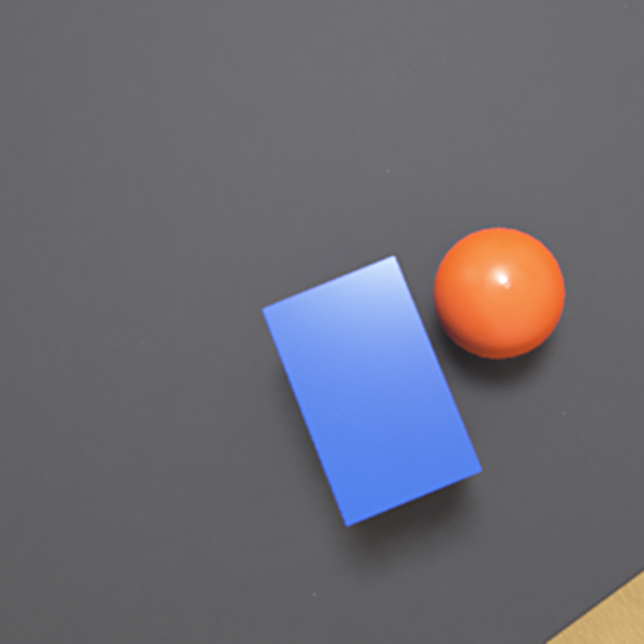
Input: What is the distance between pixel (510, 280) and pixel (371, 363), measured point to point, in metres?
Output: 0.079 m
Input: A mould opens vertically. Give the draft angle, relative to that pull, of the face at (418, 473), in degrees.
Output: 90 degrees
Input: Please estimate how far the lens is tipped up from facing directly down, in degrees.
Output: 8 degrees
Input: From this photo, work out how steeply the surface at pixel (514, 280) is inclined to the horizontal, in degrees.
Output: 7 degrees
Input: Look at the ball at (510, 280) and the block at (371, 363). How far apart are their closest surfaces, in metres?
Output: 0.012 m
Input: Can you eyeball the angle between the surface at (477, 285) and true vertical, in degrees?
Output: 65 degrees
